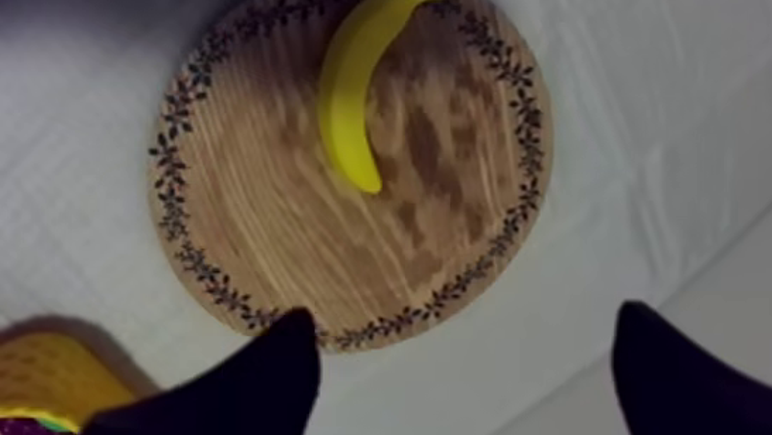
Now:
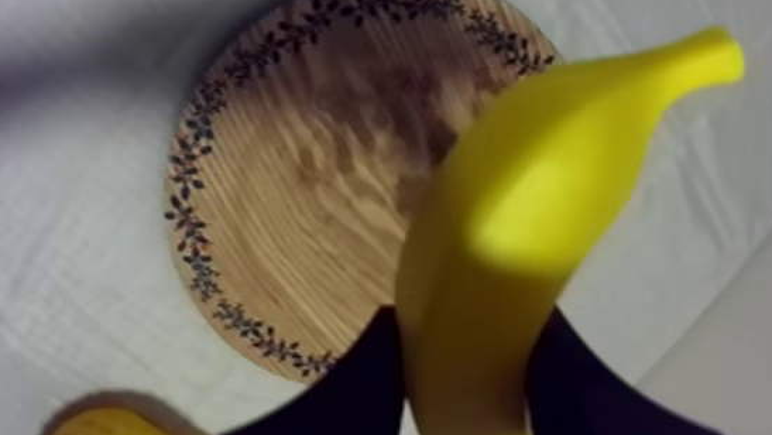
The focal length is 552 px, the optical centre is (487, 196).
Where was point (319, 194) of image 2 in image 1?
[297, 157]
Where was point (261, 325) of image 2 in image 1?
[218, 272]
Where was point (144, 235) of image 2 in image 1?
[124, 166]
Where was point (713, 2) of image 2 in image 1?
[686, 44]
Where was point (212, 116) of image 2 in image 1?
[213, 65]
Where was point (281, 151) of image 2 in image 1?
[270, 110]
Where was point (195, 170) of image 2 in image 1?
[187, 112]
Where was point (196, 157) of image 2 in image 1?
[191, 101]
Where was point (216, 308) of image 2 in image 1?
[179, 249]
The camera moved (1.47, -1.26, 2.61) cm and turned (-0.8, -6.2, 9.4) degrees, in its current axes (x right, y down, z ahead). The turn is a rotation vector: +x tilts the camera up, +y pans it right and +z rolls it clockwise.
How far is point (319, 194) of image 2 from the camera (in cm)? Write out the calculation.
Match in image 1: (297, 157)
Lens distortion: too large to triangulate
Depth by eye ≈ 33.8 cm
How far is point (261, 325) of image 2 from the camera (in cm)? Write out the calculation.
Match in image 1: (218, 272)
Lens distortion: too large to triangulate
Depth by eye ≈ 34.7 cm
